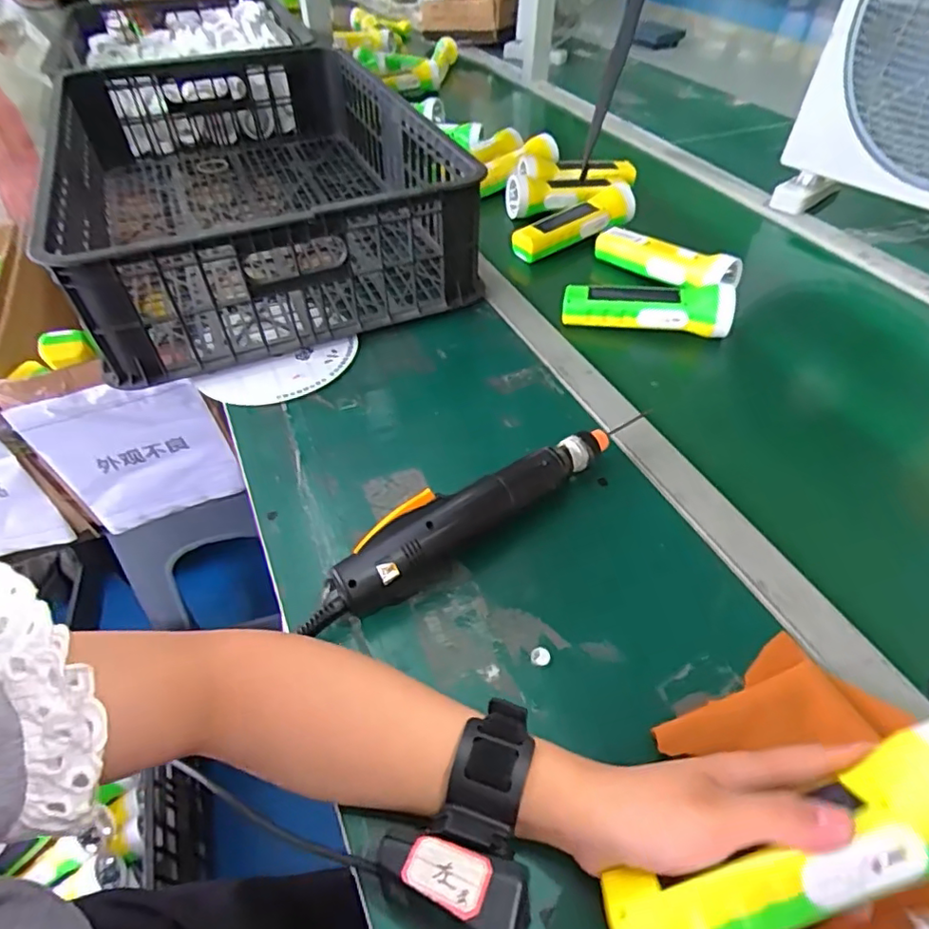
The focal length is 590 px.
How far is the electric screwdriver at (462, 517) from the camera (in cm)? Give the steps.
Edges: (304, 635), (596, 428)
Physical size parallel to the image plane ≈ 26.6 cm
Apparent size = √((596 - 304)² + (635 - 428)²) = 358 px
Depth = focal length × physical size / apparent size = 590 × 26.6 / 358 = 43.8 cm
